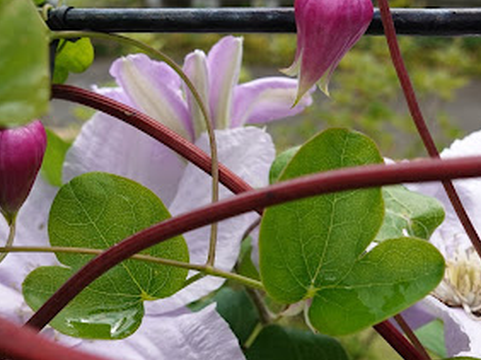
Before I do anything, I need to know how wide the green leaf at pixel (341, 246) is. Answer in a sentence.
The width of the green leaf at pixel (341, 246) is 6.5 cm.
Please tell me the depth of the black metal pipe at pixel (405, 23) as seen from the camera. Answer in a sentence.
The black metal pipe at pixel (405, 23) has a depth from the camera of 42.6 cm.
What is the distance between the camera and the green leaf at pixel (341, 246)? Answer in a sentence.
From where the picture was taken, the green leaf at pixel (341, 246) is about 32.8 cm away.
